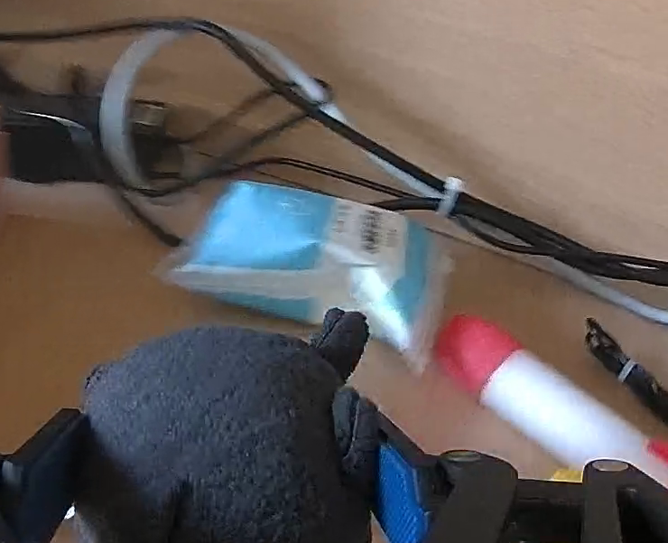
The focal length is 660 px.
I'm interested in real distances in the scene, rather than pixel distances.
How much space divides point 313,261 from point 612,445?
144 mm

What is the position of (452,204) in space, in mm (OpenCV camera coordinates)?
(60, -33, 336)

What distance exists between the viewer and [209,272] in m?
0.277

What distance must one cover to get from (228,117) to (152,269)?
0.363 feet

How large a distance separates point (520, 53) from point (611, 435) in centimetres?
18.7

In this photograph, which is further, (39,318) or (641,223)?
(641,223)

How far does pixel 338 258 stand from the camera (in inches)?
10.96

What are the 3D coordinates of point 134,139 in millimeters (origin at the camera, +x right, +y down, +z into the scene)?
(-107, -72, 350)

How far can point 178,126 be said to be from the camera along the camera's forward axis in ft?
1.278

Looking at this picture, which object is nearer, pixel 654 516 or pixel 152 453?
pixel 654 516

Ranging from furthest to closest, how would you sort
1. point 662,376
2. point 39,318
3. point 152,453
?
point 662,376
point 39,318
point 152,453

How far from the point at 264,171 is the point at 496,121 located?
135 millimetres

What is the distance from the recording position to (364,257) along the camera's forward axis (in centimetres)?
28.0

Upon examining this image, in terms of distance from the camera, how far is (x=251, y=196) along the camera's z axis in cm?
30.3

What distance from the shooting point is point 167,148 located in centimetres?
37.6

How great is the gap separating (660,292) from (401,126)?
0.174 meters

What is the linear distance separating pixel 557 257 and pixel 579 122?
0.230 feet

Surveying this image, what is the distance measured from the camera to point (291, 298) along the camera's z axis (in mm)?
287

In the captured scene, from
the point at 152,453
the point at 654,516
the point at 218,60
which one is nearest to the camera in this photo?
the point at 654,516

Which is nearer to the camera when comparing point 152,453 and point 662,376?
point 152,453

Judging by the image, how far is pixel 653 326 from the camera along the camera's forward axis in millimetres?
356

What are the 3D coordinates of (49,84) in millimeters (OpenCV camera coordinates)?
(-184, -124, 405)

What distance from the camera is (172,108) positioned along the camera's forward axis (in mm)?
393
